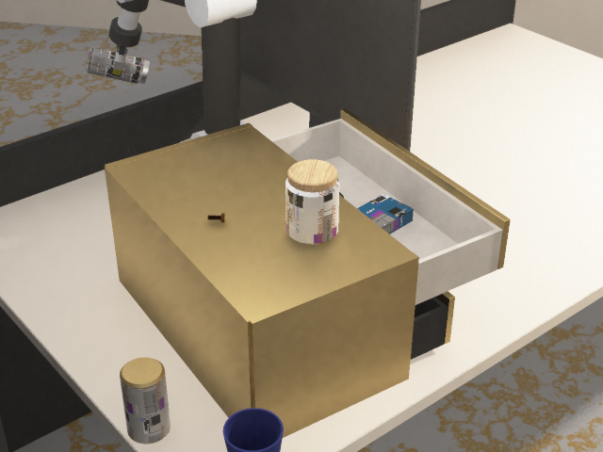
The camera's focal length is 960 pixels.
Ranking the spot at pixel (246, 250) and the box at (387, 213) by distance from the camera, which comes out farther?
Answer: The box at (387, 213)
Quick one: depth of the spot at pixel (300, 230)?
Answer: 1.4m
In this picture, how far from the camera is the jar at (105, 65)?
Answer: 2.3m
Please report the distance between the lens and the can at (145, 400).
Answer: 1.4m
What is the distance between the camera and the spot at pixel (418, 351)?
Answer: 1.6m
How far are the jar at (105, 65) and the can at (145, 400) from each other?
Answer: 1.1m
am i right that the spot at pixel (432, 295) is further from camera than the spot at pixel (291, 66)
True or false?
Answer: False
